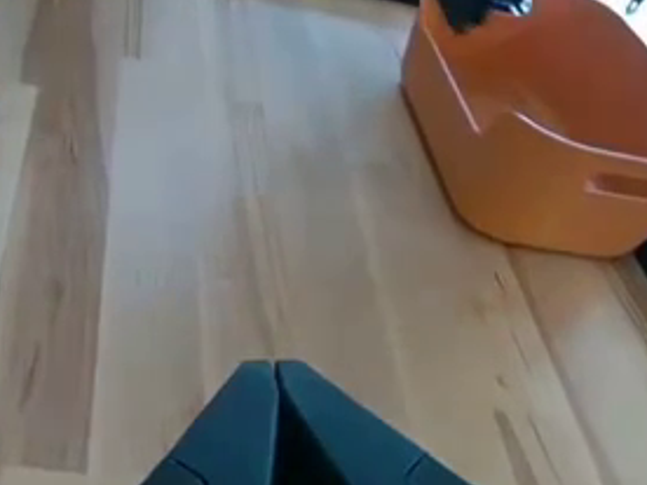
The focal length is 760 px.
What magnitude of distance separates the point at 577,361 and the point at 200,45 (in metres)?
0.292

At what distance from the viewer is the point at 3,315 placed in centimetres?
28.8

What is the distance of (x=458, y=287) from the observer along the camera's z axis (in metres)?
0.408

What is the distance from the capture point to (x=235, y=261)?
359mm

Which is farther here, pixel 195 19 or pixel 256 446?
pixel 195 19

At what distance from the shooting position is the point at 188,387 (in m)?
0.298

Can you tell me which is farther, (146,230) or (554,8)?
(554,8)

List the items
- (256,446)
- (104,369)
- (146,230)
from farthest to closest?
(146,230), (104,369), (256,446)

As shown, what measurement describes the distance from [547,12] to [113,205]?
35.5 centimetres

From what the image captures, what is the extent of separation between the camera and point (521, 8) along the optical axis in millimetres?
556

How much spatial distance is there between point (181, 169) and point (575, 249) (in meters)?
0.228

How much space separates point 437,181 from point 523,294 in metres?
0.090

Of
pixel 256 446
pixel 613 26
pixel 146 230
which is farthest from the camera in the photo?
pixel 613 26

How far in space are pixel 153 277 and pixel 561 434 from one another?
0.196 metres

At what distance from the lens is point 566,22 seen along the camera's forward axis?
0.561m

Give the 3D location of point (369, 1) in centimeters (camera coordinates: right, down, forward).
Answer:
(3.4, -19.3, 62.6)

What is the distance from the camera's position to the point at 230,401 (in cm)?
8.8

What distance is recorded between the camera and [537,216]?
429 mm

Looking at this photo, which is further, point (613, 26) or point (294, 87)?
point (613, 26)

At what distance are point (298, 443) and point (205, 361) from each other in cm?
23.2

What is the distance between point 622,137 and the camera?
1.706 ft

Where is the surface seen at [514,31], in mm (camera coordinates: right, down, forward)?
(131, -148, 563)

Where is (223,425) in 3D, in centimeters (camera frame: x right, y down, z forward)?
(-1.1, 2.0, 8.2)
